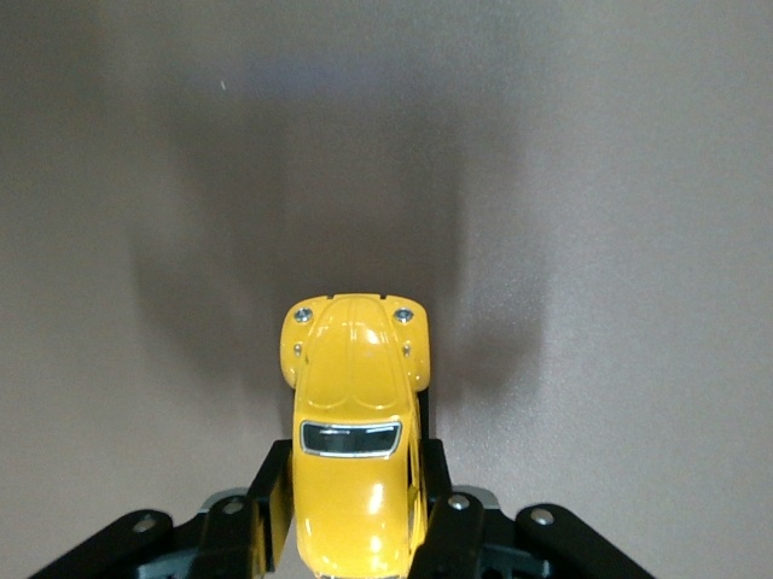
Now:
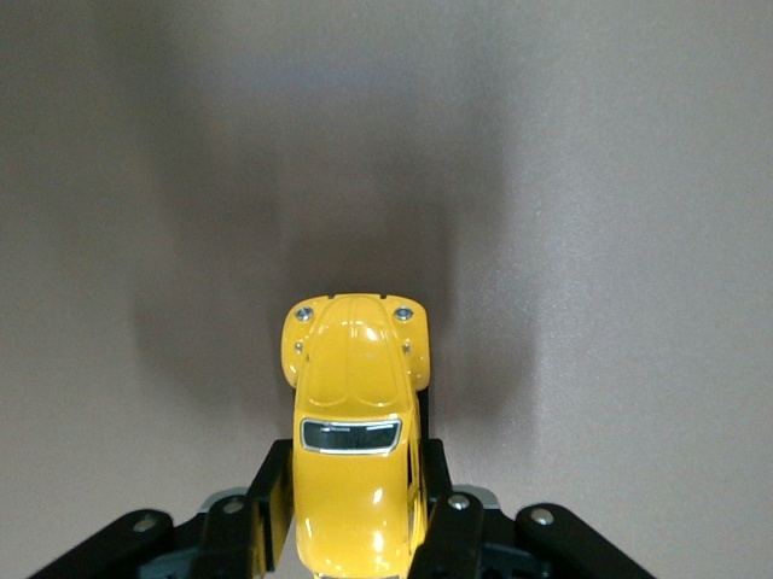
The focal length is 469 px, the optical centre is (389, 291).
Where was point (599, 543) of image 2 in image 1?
on the gripper
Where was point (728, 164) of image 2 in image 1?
out of view
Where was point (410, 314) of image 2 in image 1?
moved
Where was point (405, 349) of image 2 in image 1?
moved
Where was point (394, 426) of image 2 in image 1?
moved
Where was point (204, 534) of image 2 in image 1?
on the gripper
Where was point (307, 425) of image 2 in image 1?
moved
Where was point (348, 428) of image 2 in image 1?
moved
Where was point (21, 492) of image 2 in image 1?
out of view
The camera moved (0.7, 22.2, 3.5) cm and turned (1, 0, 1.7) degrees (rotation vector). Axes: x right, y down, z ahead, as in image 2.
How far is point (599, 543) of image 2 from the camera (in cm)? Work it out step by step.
In image 1: it moves with the camera, so can't triangulate
Depth: about 9.8 cm
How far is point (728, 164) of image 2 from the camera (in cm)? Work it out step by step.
In image 1: out of view, so can't triangulate
Depth: about 14.4 cm
